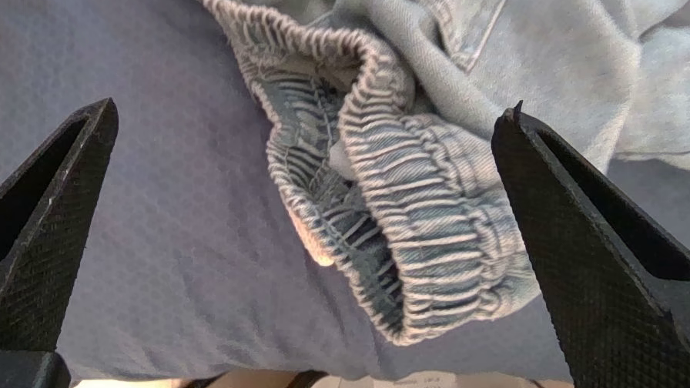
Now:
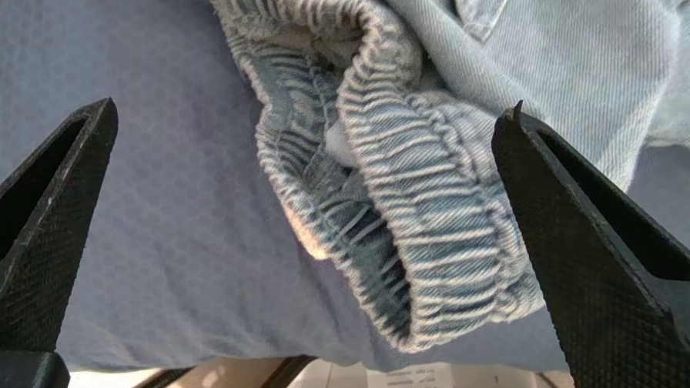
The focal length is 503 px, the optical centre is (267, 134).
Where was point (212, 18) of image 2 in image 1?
[226, 47]
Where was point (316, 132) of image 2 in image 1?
[320, 148]
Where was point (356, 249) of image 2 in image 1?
[356, 252]
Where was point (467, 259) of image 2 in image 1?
[453, 260]
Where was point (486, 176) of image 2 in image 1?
[470, 189]
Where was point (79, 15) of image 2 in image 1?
[107, 45]
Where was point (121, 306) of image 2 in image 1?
[142, 311]
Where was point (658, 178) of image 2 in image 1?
[640, 190]
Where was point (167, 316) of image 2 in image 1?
[185, 320]
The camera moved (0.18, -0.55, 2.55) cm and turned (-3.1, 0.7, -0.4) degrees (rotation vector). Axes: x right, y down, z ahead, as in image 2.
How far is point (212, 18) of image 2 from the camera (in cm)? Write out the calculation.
In image 1: (226, 47)
Lens distortion: small
With the camera's turn undone = (226, 47) rotated by (3.1, -0.7, 0.4) degrees = (220, 18)
Parallax in x = 220 - 212 = 8 px, too small to triangulate
Estimated depth ~ 26.0 cm
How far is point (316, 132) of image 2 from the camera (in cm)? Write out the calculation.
In image 1: (320, 148)
Lens distortion: small
With the camera's turn undone = (320, 148) rotated by (3.1, -0.7, 0.4) degrees = (314, 121)
Parallax in y = 121 - 132 = -11 px
Pixels from centre = 121 - 134 = -13 px
Depth = (focal length * move down - pixels from centre * move ahead) / parallax = (503 * (-0.55) - (-13) * 2.55) / (-11) = (-276.65 - (-33.15)) / (-11) = -243.5 / (-11) = 22.1 cm
